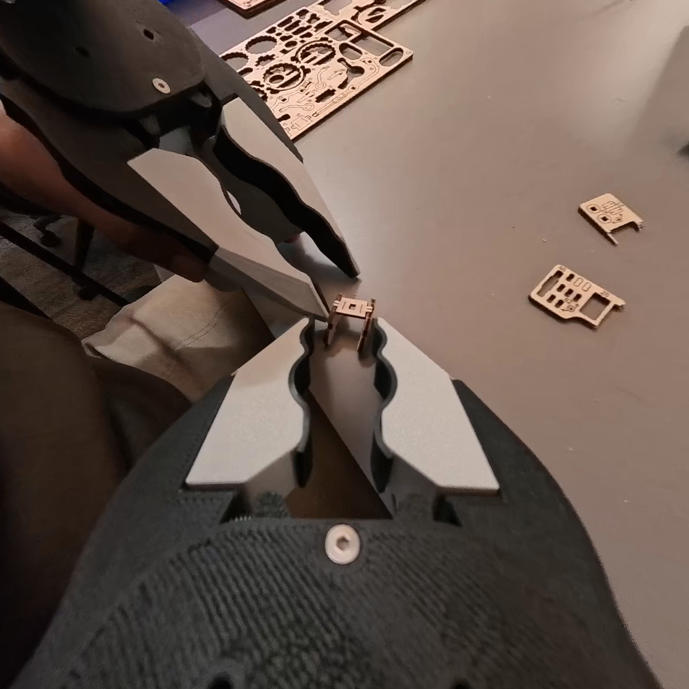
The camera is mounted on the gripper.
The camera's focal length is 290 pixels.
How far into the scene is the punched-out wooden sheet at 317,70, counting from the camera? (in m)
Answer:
0.259m.
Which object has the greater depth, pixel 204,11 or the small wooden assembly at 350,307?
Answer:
Pixel 204,11.
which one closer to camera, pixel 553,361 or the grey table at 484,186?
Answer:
Pixel 553,361.
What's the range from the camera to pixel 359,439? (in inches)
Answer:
5.6in.
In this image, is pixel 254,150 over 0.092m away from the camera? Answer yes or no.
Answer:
Yes.
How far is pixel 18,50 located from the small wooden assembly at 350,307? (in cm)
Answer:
14.0cm.
